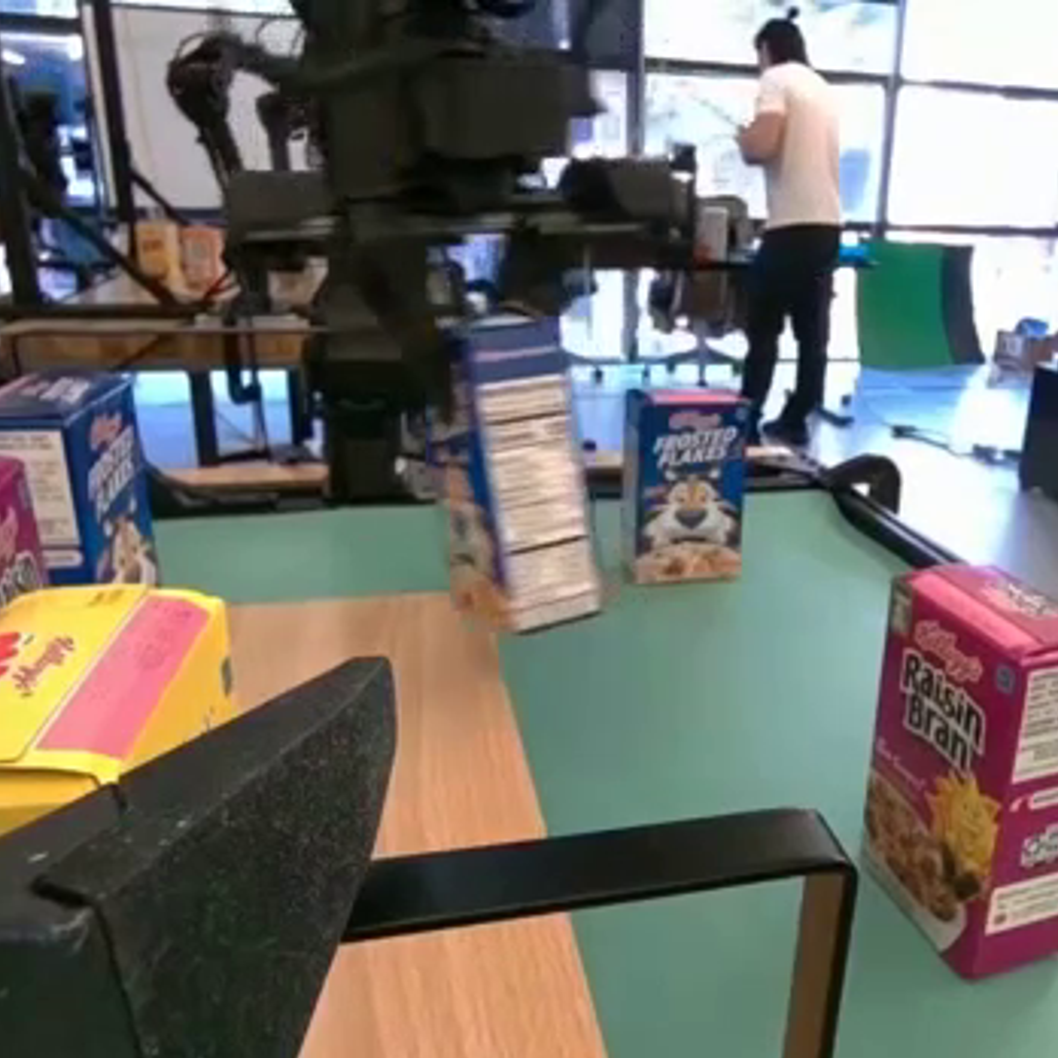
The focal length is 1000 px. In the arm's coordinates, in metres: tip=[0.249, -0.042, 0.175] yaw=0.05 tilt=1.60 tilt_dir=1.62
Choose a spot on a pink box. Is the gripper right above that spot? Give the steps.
Pink box: pixel (983, 779)
Spot straight below the gripper: (747, 829)
Gap right in the image ≈ 0.097 m
Gap up in the image ≈ 0.174 m
Image right, in the arm's axes = (cos(yaw), sin(yaw)) = (cos(0.05), sin(0.05)) = (0.999, 0.050)
Image up, in the arm's axes = (-sin(yaw), cos(yaw)) = (-0.050, 0.999)
Move = gap right × image right + gap up × image up = 0.097 × (0.999, 0.050) + 0.174 × (-0.050, 0.999) = (0.088, 0.179) m
Goal = tip + move = (0.249, -0.042) + (0.088, 0.179) = (0.337, 0.137) m
Distance to move = √(0.088² + 0.179²) = 0.199 m
Lined up (within 0.02 m)? 0.199 ≥ 0.02, so no
